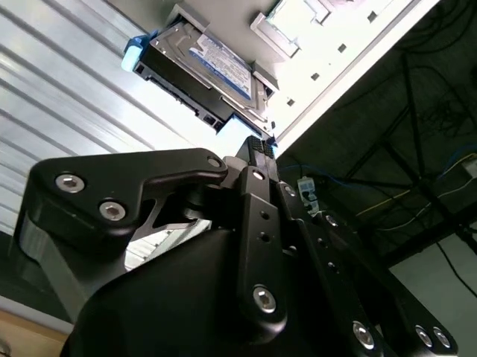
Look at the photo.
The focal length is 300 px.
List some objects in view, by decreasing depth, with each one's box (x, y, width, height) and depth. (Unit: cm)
black metal stand: [337, 55, 140, 210], 146.5 cm
white power strip: [297, 176, 23, 40], 141.2 cm
black metal stand: [15, 138, 443, 219], 7.1 cm

